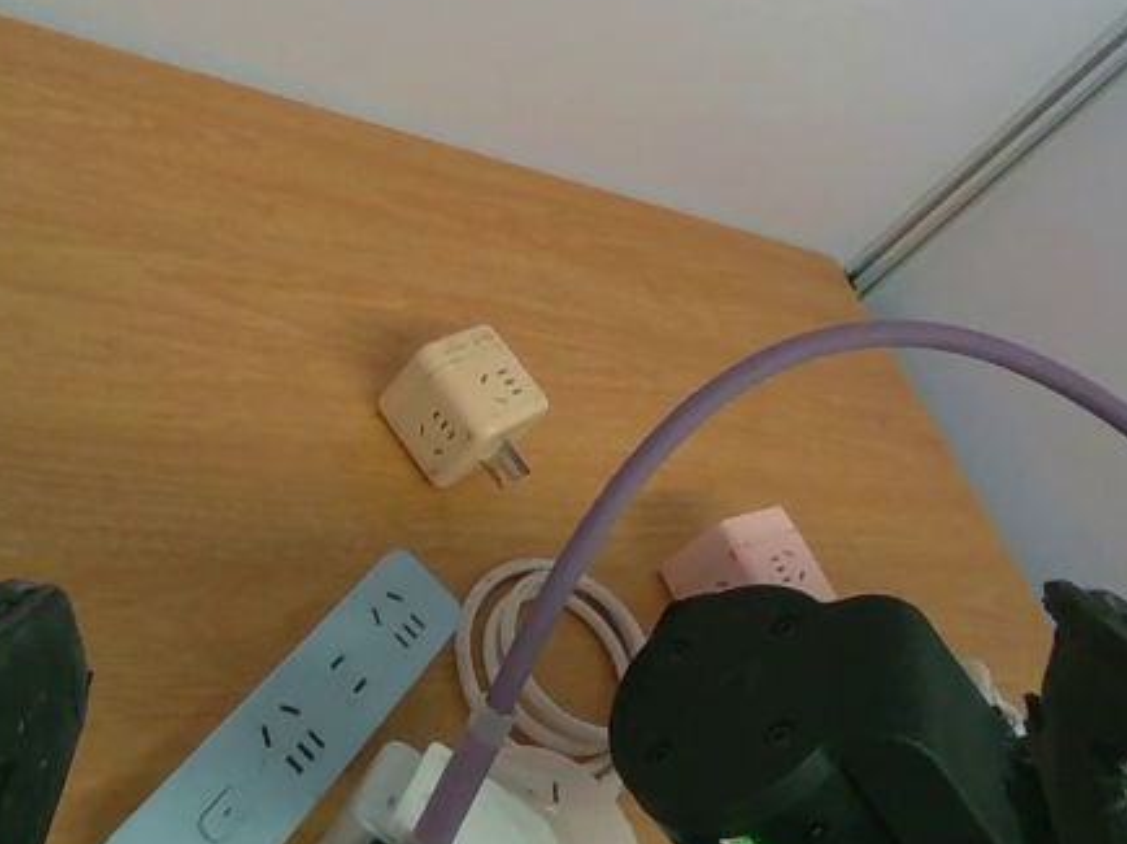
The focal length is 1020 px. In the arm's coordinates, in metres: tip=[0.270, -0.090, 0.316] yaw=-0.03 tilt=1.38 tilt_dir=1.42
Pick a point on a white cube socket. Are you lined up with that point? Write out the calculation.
White cube socket: at (463, 401)
Spot straight below the gripper: below the picture
Gap right in the picture ~ 0.108 m
Gap up in the picture ~ 0.296 m
Picture right, in the arm's axes = (cos(yaw), sin(yaw)) = (cos(-0.03), sin(-0.03)) = (1.000, -0.030)
Picture up, in the arm's axes = (-sin(yaw), cos(yaw)) = (0.030, 1.000)
Move = gap right * picture right + gap up * picture up = 0.108 * (1.000, -0.030) + 0.296 * (0.030, 1.000) = (0.117, 0.293) m
Goal = tip + move = (0.270, -0.090) + (0.117, 0.293) = (0.387, 0.203) m
Distance to move = sqrt(0.117**2 + 0.293**2) = 0.315 m
Lined up (within 0.02 m)? 0.315 >= 0.02, so no
